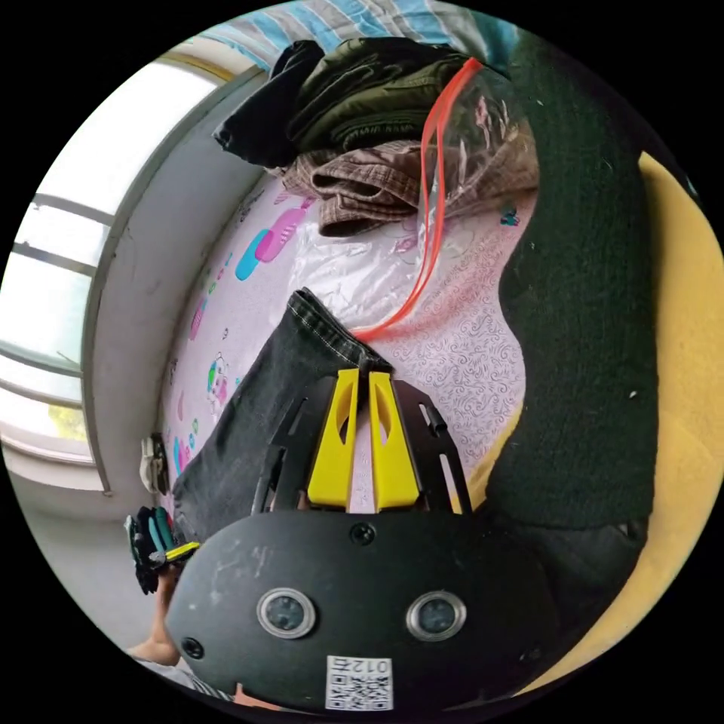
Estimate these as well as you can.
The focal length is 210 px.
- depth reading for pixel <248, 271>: 0.50 m.
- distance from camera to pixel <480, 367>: 0.20 m.
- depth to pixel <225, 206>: 0.74 m.
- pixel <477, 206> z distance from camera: 0.19 m.
